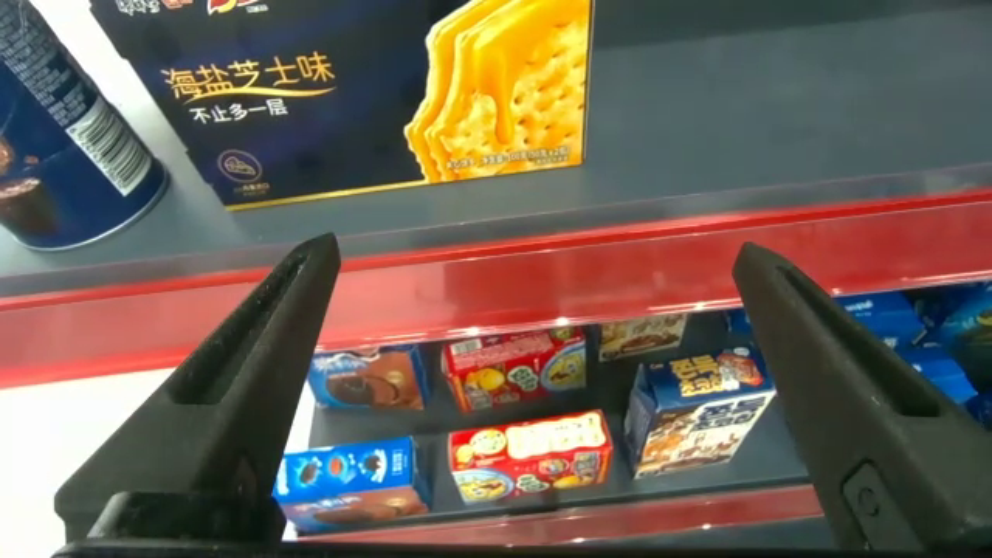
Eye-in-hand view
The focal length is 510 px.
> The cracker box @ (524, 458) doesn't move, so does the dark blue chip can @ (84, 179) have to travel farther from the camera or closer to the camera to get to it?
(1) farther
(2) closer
(1)
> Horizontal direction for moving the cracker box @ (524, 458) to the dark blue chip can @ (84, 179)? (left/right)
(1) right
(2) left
(2)
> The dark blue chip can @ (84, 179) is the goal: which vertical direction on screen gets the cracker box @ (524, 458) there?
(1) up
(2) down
(1)
